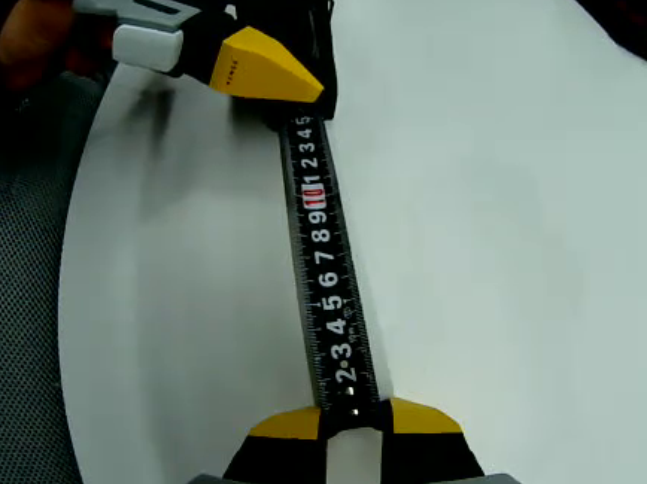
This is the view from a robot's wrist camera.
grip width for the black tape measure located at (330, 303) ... 2.2 centimetres
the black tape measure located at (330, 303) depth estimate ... 11.6 centimetres
